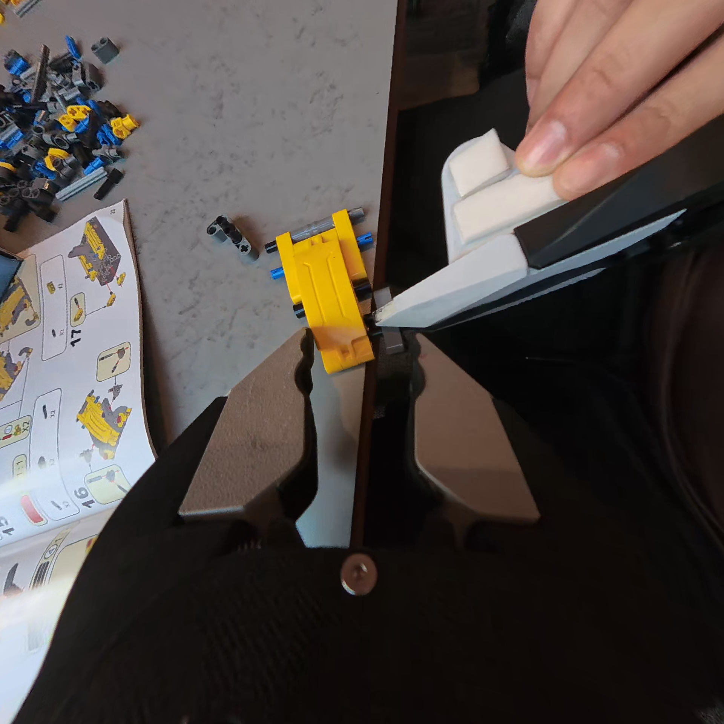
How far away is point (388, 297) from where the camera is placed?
13.9 centimetres

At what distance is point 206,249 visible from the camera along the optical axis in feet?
0.581

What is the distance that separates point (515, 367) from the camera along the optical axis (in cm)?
25.5

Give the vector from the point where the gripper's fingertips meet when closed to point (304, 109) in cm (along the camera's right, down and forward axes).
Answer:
(-3.4, -13.4, 2.7)

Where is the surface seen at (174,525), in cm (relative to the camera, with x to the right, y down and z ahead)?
(-3.7, 3.3, 6.0)

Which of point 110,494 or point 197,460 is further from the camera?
point 110,494

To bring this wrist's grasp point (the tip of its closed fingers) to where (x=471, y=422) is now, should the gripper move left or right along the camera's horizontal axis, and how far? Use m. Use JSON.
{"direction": "right", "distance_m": 0.030}

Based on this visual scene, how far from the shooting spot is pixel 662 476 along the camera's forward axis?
19.3 cm

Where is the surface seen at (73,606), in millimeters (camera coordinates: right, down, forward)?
(-47, 40, 49)

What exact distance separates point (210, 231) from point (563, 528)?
0.649ft

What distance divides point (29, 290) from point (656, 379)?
404mm

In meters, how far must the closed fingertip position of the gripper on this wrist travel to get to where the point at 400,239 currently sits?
0.077

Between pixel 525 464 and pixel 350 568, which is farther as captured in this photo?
pixel 525 464

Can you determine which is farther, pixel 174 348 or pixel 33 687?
pixel 174 348

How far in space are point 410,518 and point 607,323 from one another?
19.4 cm

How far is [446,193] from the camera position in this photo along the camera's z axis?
0.119 meters

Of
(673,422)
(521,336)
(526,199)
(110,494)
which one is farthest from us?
(521,336)

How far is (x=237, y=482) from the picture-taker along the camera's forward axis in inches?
2.69

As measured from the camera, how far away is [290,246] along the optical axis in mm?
156

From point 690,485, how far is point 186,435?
0.882ft

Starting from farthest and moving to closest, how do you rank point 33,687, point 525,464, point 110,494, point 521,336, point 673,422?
point 521,336 > point 673,422 > point 110,494 > point 525,464 > point 33,687

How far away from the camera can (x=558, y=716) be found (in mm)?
37

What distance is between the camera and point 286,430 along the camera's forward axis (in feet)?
0.266

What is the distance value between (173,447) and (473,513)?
7.2 cm

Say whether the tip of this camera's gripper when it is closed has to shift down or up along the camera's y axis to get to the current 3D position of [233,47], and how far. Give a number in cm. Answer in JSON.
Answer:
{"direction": "up", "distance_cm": 19.1}

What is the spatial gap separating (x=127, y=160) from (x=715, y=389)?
0.376 metres

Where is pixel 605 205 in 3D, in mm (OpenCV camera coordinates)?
(66, -42, 82)
